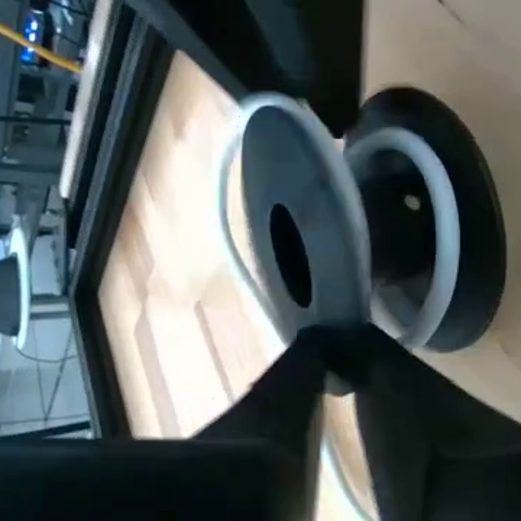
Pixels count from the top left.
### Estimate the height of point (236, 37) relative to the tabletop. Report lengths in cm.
5.3 cm.

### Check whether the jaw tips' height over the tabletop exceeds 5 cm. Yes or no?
No.

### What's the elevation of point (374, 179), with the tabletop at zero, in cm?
2.7 cm.

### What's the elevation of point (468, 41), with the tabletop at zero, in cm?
0.0 cm.

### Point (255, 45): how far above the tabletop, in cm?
4.8 cm.

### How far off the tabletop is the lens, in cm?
11.2 cm.

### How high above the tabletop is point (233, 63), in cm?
5.4 cm.

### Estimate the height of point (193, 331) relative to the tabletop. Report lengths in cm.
0.0 cm.

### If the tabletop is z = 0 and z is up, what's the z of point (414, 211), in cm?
2.3 cm.

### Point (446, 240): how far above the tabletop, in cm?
2.5 cm.

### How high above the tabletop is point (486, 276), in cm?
1.5 cm.

